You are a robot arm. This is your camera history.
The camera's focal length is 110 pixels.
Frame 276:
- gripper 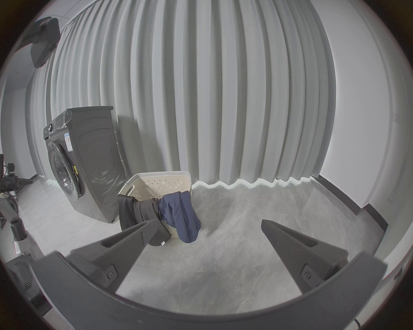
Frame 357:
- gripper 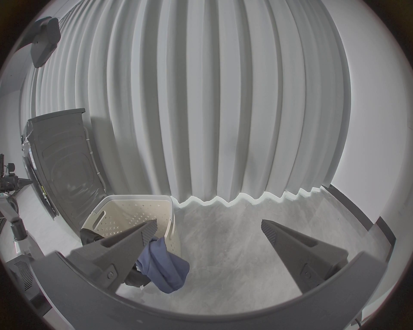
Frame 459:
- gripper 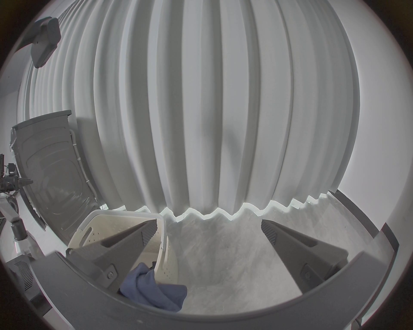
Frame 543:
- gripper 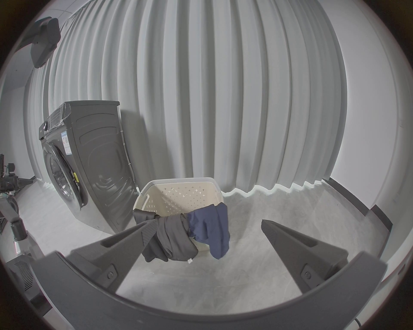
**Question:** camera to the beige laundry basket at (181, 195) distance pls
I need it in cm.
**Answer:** 63.7

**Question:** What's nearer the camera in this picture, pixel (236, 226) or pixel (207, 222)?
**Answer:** pixel (207, 222)

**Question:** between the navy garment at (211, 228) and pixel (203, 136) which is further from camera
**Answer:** pixel (203, 136)

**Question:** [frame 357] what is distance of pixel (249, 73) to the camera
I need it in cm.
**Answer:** 53.0

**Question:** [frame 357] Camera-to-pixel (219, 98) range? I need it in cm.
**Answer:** 62.0

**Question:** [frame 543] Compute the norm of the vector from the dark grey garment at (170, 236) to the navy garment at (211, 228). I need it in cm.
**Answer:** 16.0

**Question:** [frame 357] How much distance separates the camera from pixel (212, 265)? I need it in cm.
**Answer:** 46.0

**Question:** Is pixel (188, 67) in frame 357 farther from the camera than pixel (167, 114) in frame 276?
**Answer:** No

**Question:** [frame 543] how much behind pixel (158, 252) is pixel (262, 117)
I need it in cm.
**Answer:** 37.2

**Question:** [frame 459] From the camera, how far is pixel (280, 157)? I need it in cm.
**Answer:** 59.7

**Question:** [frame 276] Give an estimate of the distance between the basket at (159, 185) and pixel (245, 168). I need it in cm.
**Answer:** 77.7

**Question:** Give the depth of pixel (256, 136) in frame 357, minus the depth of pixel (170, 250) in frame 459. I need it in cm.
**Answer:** 31.8

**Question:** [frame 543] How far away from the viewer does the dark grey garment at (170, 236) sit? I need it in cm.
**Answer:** 36.6

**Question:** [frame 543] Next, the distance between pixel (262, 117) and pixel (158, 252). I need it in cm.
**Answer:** 104.3

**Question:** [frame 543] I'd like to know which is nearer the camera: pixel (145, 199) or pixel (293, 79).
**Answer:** pixel (145, 199)

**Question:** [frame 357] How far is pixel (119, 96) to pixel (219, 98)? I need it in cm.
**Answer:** 65.6

